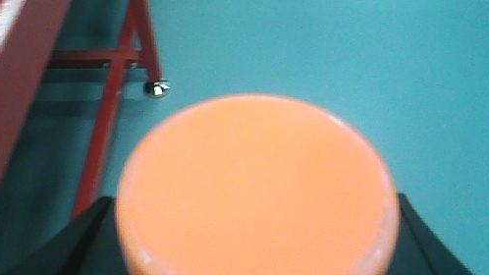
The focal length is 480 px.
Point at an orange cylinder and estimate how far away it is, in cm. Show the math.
Pixel: (258, 212)
Opposite edges: (117, 220), (398, 220)
Size in the image = 398 - 117 = 281 px
Physical size ~ 5.1 cm
Depth = focal length * physical size / size in the image = 480 * 5.1 / 281 = 8.7 cm
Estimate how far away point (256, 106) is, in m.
0.109
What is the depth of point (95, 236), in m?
0.111
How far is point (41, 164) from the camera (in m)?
1.317
